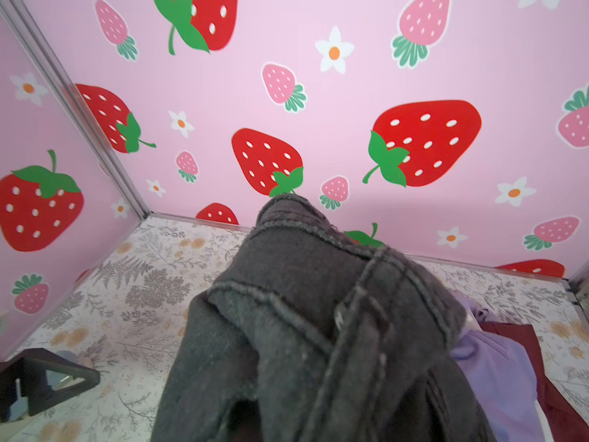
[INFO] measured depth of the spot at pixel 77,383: 33 cm
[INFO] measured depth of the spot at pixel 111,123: 67 cm
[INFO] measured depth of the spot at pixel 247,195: 68 cm
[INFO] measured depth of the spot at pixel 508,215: 48 cm
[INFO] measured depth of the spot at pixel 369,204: 58 cm
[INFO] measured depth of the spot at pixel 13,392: 27 cm
